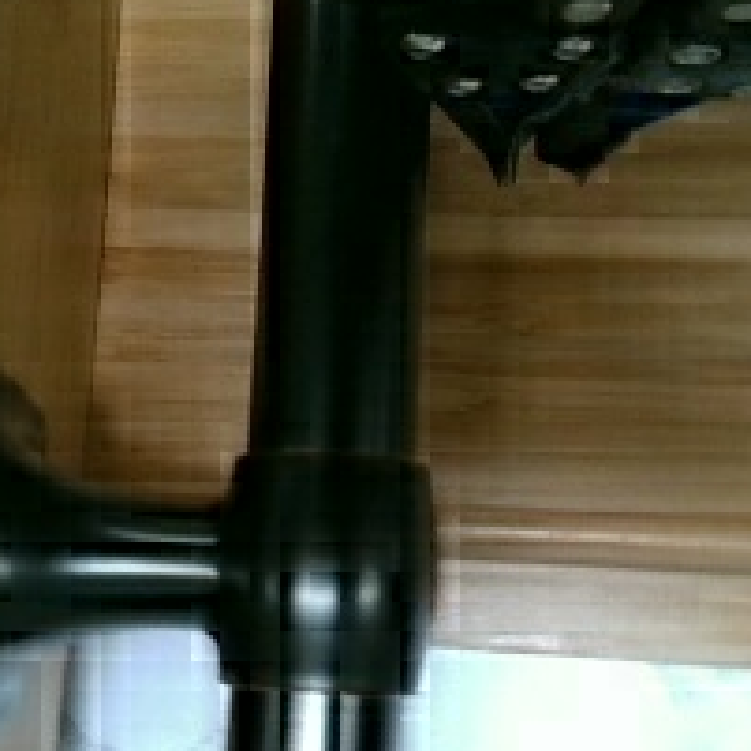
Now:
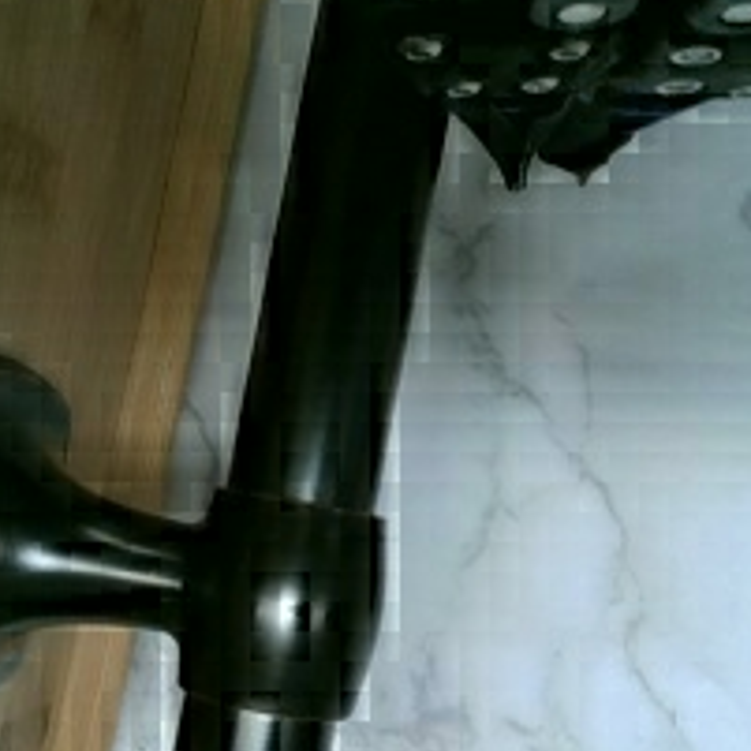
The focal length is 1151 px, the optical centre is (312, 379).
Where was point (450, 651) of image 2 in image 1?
out of view
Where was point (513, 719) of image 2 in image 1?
out of view
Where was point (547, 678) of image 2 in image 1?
out of view
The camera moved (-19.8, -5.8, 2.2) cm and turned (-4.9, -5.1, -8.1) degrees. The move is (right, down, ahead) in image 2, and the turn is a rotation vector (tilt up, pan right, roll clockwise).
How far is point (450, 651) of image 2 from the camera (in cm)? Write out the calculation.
Match in image 1: out of view, so can't triangulate
Estimated depth ≈ 21.9 cm
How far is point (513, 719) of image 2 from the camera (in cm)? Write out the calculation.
Match in image 1: out of view, so can't triangulate
Estimated depth ≈ 21.6 cm
